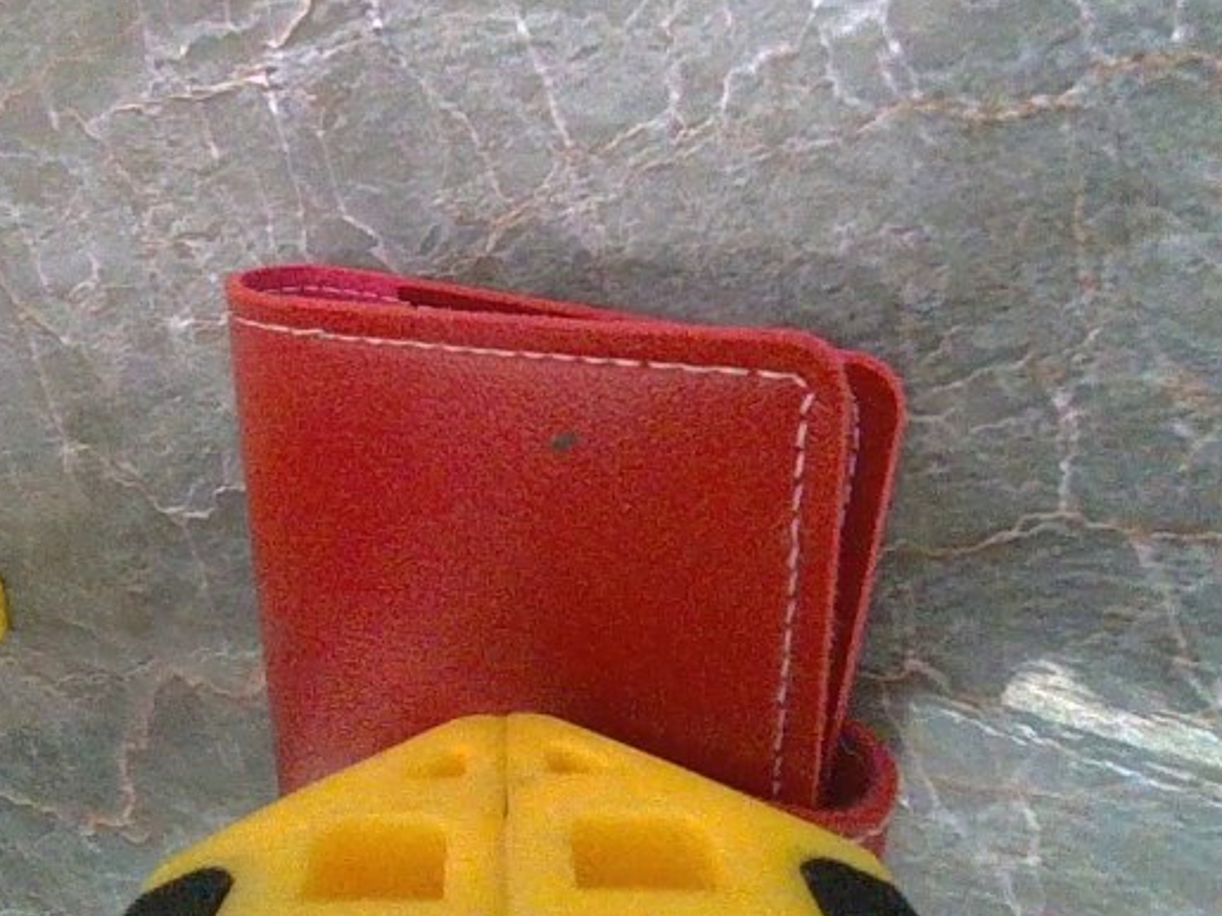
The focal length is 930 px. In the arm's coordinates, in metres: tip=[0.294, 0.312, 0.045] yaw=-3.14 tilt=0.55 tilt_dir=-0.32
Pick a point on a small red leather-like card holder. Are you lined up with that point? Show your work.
Small red leather-like card holder: at (599, 520)
Going straight down, the gripper lands at: (547, 714)
Offset right in the picture ~ 0.005 m
Offset up in the picture ~ 0.023 m
Picture right, in the arm's axes = (cos(yaw), sin(yaw)) = (cos(-3.14), sin(-3.14)) = (-1.000, -0.002)
Picture up, in the arm's axes = (-sin(yaw), cos(yaw)) = (0.002, -1.000)
Move = offset right * picture right + offset up * picture up = 0.005 * (-1.000, -0.002) + 0.023 * (0.002, -1.000) = (-0.005, -0.023) m
Goal = tip + move = (0.294, 0.312) + (-0.005, -0.023) = (0.289, 0.289) m
Length of the move = sqrt((-0.005)**2 + (-0.023)**2) = 0.024 m
Lined up (within 0.02 m)? 0.024 >= 0.02, so no
